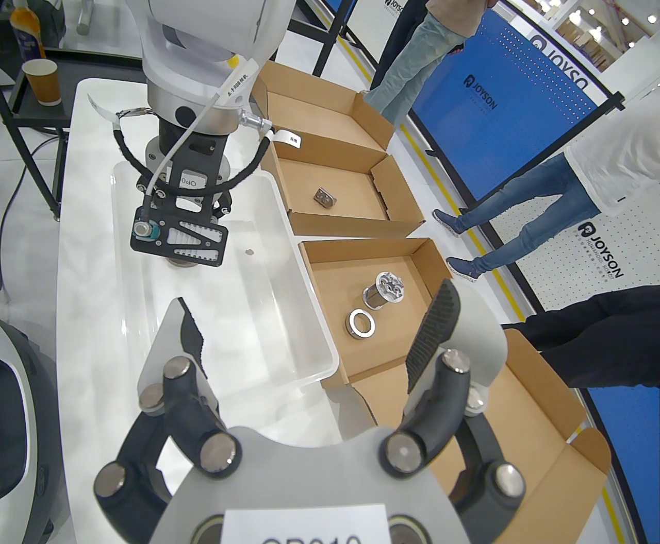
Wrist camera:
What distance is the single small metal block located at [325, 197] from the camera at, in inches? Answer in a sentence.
From the viewpoint of this photo, the single small metal block located at [325, 197] is 20.0 in away.
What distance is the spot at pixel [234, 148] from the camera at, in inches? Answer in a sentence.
From the viewpoint of this photo, the spot at pixel [234, 148] is 18.9 in away.
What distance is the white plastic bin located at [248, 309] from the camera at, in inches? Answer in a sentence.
From the viewpoint of this photo, the white plastic bin located at [248, 309] is 13.9 in away.
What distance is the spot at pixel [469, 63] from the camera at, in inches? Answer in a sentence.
From the viewpoint of this photo, the spot at pixel [469, 63] is 67.5 in away.
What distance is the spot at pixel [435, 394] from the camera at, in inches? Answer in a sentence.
From the viewpoint of this photo, the spot at pixel [435, 394] is 2.7 in away.
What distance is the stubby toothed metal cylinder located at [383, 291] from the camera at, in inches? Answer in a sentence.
From the viewpoint of this photo, the stubby toothed metal cylinder located at [383, 291] is 16.0 in away.
